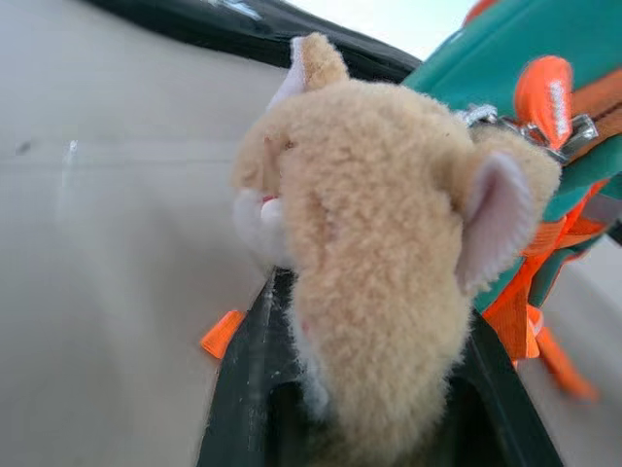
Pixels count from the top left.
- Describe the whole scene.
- A fuzzy tan plush animal with pink-lined ears is close to the camera, between the dark jaws of a gripper. Behind it on the right is a teal fabric item with orange trim and a zipper, which looks like a bag or pouch. The background is a plain pale grey surface with a dark band along the top.
- So how far away from us is the spot at pixel x=404, y=287 in this picture? Tell me briefly.
- Roughly 2.2 inches.
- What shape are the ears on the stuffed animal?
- They are upright and roughly triangular, with rounded tips.
- I'd like the distance from the camera to the tan plush toy located at x=388, y=283. Tell me briefly.
- Estimated at 2.2 inches.
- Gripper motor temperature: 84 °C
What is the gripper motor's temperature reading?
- 84 °C
- Distance of the spot at pixel x=551, y=162 from the lens? Tell me briefly.
- Close to 2.7 inches.
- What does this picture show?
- It shows a tan plush animal at a dark gripper, with a teal and orange bag-like item behind it.
